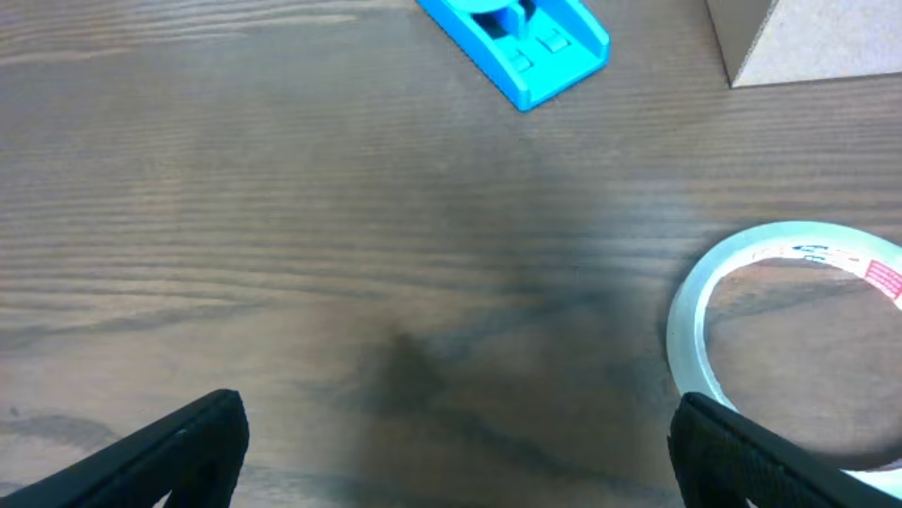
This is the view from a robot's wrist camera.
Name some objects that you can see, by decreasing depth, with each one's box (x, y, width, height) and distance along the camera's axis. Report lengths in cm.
blue plastic toy: [419, 0, 191, 111]; 22.6 cm
white box: [708, 0, 194, 87]; 18.9 cm
white tape roll: [667, 222, 235, 278]; 15.8 cm

